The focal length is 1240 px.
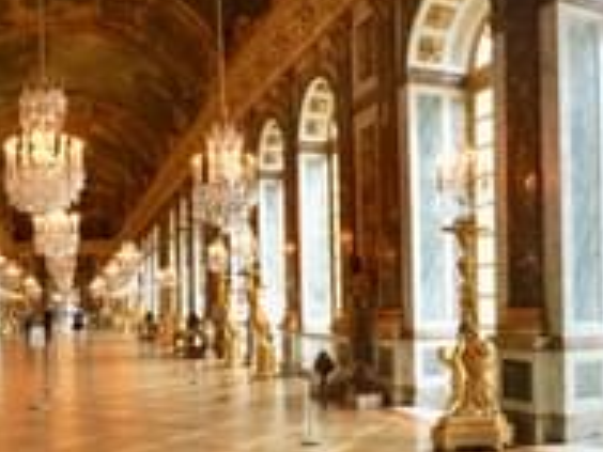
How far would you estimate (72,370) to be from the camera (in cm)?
2678

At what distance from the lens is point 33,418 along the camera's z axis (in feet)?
50.0

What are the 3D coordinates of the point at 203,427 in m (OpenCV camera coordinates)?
(-1.13, 2.30, 14.20)

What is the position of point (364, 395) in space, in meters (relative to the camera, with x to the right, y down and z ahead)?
(0.77, 2.23, 16.81)

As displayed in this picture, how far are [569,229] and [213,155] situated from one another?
7.72 metres

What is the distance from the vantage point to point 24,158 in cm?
1629

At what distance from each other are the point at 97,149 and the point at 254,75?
125 feet

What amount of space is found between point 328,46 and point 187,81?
17.7 metres

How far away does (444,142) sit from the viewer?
16.2 metres

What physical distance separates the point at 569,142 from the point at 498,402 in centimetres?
276

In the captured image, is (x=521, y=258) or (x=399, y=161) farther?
(x=399, y=161)

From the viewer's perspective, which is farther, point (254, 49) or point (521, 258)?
point (254, 49)

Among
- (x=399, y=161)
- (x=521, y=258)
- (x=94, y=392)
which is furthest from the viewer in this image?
(x=94, y=392)

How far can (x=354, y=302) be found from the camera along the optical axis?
712 inches

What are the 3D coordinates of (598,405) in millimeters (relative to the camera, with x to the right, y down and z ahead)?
(2784, 1729, 12801)

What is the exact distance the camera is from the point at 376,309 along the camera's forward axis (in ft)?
57.1

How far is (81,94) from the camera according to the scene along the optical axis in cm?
4878

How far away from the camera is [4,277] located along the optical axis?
196 feet

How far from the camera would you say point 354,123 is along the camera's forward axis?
18386mm

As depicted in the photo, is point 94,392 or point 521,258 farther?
point 94,392

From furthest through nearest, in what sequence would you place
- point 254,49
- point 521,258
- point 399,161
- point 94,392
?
1. point 254,49
2. point 94,392
3. point 399,161
4. point 521,258

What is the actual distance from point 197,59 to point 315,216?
12286mm

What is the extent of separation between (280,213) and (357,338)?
9567mm
